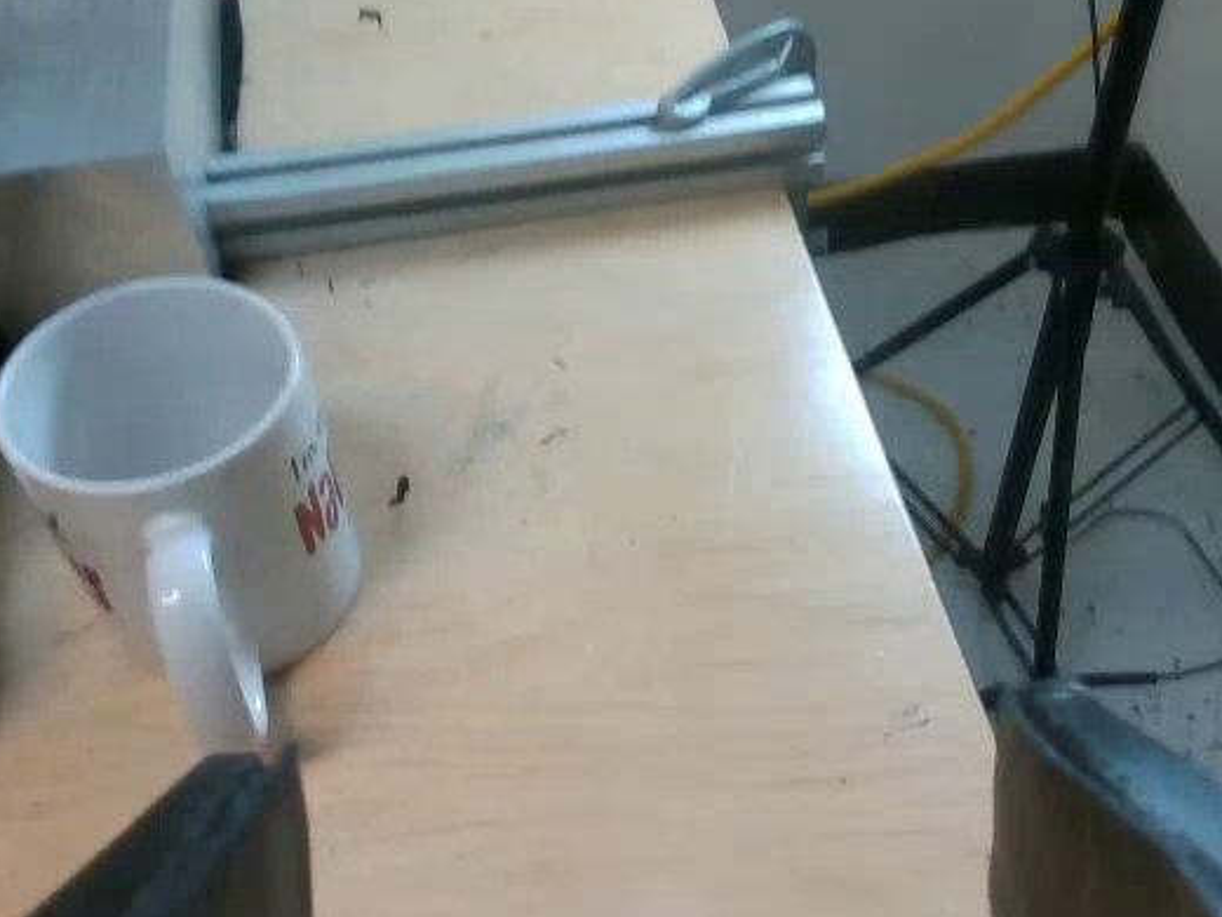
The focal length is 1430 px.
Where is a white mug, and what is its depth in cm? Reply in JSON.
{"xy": [184, 487], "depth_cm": 36.7}
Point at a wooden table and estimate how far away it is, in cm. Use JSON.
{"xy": [607, 617], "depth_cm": 44.4}
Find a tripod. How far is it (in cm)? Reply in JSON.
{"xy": [1065, 358], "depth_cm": 108.7}
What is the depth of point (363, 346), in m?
0.53
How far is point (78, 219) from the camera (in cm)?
49.3
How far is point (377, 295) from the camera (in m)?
0.55
